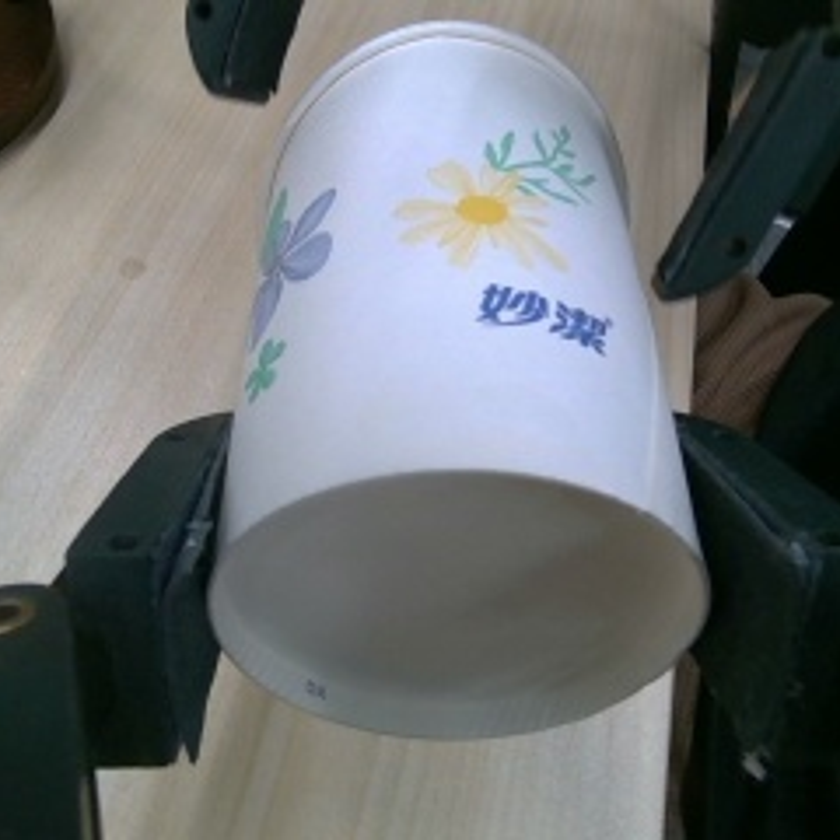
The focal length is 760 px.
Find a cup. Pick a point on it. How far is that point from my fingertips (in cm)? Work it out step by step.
Where the fingertips would meet: at (436, 470), depth ≈ 11.4 cm
Cup: at (453, 400), depth ≈ 6.4 cm
Ahead = object depth - fingertip depth = 6.4 - 11.4 = -5.0 cm
Right of the fingertips ≈ -0.3 cm
Down from the fingertips ≈ -0.9 cm
Straight-line distance = √(ahead² + right² + down²) = √((-5.0)² + (-0.3)² + (-0.9)²) = 5.1 cm
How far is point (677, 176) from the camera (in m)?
0.255
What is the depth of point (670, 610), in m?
0.071
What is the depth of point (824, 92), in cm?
9.8
